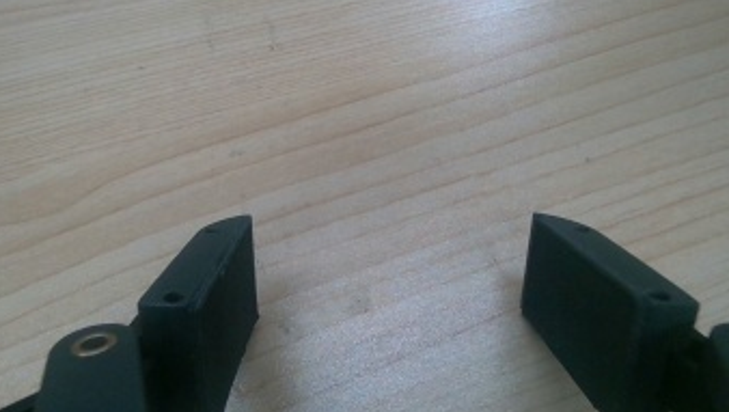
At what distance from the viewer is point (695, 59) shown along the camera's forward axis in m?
0.16

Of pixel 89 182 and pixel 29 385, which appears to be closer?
pixel 29 385

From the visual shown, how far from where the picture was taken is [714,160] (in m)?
0.14

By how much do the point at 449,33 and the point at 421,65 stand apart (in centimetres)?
1.8

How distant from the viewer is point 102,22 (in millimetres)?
173

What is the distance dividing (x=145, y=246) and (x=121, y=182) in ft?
0.08

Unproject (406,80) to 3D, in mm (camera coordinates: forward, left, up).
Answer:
(157, -14, 41)

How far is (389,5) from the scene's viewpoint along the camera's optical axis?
0.17 meters

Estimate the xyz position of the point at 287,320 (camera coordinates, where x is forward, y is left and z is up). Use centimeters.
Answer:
(11.9, 2.0, -2.9)

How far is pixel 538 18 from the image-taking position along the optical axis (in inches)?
6.72

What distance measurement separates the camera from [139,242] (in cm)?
13.0

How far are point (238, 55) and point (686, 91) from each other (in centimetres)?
14.8

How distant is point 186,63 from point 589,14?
0.471ft

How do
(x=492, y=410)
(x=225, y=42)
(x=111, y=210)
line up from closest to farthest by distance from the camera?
1. (x=492, y=410)
2. (x=111, y=210)
3. (x=225, y=42)

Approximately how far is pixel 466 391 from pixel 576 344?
0.120ft

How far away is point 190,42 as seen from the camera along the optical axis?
0.550 ft

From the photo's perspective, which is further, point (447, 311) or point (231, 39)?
point (231, 39)

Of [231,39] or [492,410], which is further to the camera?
[231,39]

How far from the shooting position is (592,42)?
16.5 centimetres

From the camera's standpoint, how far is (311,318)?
0.390ft

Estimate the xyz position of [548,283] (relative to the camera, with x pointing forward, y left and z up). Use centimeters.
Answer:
(9.0, -3.5, -1.5)

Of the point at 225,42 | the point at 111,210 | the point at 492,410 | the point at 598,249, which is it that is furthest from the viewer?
the point at 225,42

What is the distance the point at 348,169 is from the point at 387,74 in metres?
0.04
